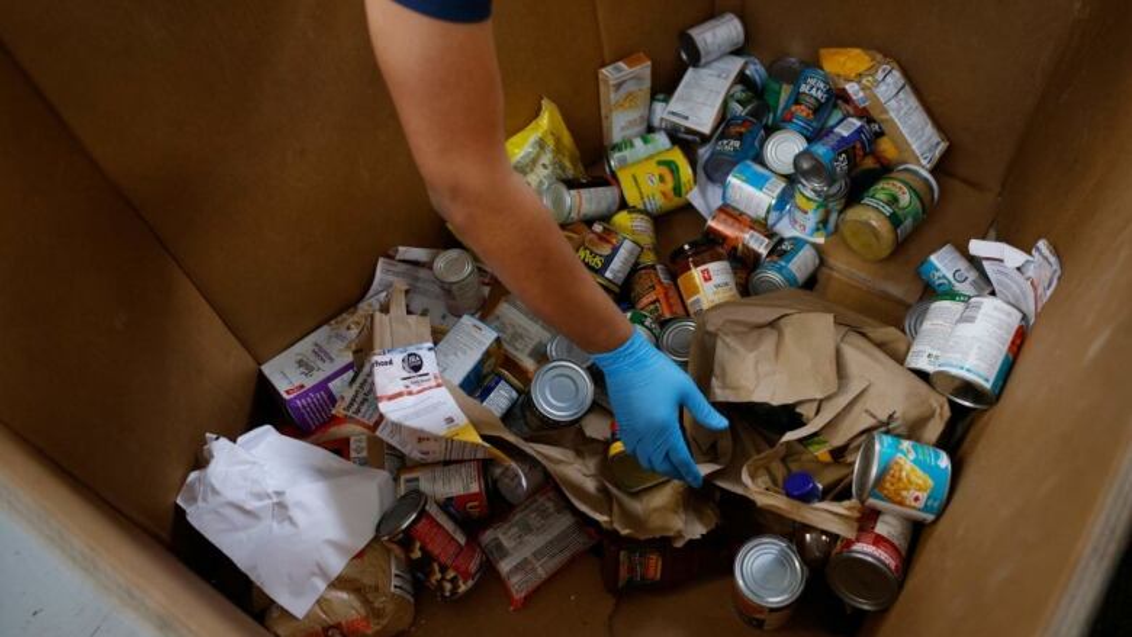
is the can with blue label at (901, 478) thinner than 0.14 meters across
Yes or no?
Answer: yes
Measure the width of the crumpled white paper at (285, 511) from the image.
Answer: 0.205 meters or so.
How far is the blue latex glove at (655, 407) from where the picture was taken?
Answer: About 1.093 meters from the camera.
